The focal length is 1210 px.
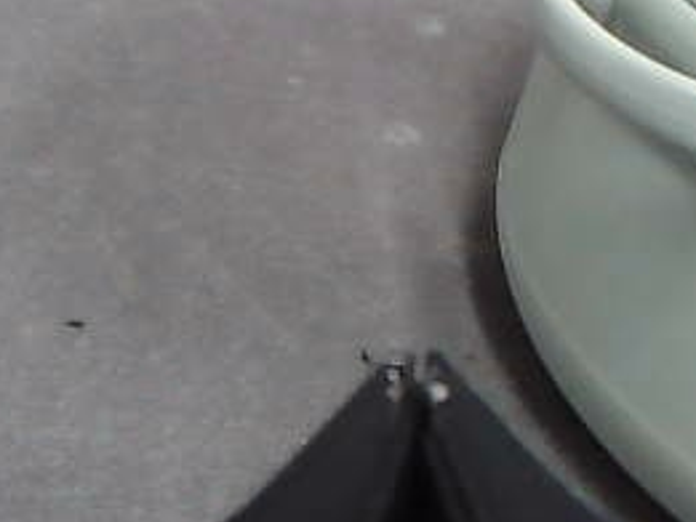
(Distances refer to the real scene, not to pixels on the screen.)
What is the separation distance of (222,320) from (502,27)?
8.46 inches

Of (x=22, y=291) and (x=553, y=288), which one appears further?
(x=22, y=291)

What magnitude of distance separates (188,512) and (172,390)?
0.119 feet

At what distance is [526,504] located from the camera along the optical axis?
0.10 metres

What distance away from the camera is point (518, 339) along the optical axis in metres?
0.33

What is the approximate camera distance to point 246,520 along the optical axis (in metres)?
0.10

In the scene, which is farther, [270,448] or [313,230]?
[313,230]

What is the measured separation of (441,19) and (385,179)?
0.12 meters

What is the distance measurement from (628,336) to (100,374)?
126 millimetres

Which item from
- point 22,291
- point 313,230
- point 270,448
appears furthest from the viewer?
point 313,230

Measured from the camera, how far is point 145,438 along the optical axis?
286 millimetres

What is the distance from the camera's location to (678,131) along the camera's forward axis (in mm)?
217

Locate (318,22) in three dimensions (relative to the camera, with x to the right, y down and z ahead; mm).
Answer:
(-11, -91, 458)

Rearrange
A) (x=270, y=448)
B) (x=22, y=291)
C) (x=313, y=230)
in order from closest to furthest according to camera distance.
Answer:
(x=270, y=448) < (x=22, y=291) < (x=313, y=230)

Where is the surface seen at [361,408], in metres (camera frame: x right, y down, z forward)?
(0.001, 0.014, 0.116)

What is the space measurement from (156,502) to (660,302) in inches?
4.62

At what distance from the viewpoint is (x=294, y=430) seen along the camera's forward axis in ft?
0.97

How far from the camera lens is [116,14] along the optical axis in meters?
0.44

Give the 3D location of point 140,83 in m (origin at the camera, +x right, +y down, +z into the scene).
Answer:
(-0.069, -0.059, 0.402)

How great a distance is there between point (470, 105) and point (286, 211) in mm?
99

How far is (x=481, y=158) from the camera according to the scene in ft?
1.32

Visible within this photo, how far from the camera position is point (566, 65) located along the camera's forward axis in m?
0.23
